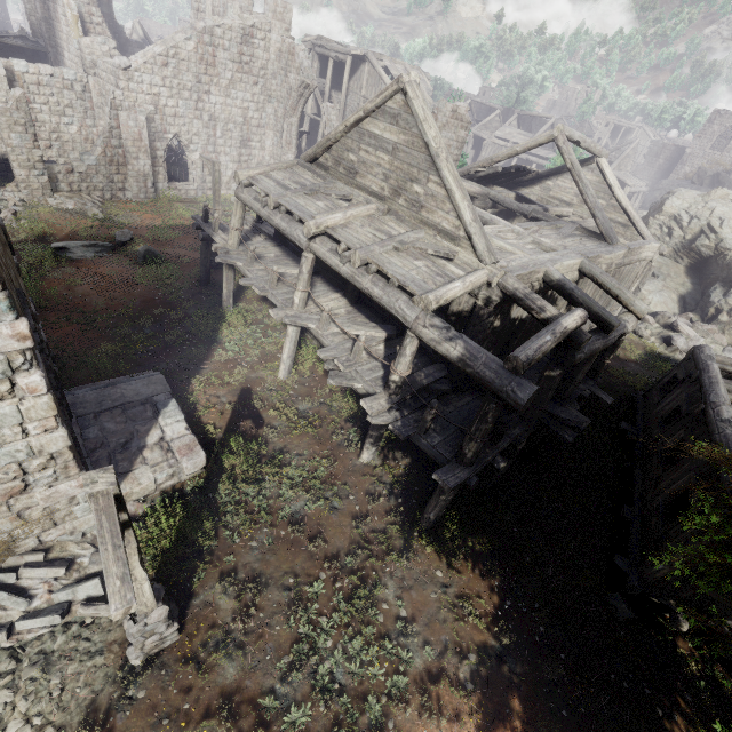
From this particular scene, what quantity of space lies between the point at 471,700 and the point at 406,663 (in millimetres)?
1303

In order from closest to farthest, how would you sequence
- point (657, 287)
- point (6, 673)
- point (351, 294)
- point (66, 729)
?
point (66, 729)
point (6, 673)
point (351, 294)
point (657, 287)

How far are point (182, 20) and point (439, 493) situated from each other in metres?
74.6

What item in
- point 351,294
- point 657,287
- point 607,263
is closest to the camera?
point 351,294

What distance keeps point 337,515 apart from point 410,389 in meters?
3.68

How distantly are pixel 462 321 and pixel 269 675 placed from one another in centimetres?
867

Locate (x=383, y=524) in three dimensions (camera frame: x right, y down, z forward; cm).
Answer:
(45, 402, 928)

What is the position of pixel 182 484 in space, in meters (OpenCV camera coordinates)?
(-4.62, 2.98, 9.20)

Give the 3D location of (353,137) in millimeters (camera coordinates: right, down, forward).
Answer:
(-371, -7058, 11320)

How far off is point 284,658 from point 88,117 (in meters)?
31.8

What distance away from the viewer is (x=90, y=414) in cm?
942

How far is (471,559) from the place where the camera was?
29.3 ft

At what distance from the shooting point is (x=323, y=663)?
687cm

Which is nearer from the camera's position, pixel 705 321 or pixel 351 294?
pixel 351 294

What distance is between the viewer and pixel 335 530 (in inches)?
352

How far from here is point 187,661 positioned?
6.56 m

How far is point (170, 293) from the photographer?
1564cm

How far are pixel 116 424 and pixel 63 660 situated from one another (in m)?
4.84

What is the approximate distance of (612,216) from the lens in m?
18.3

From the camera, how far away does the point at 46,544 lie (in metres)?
7.13

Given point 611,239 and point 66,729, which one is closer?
point 66,729

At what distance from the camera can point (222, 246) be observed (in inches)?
535

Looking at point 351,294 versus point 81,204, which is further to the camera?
point 81,204
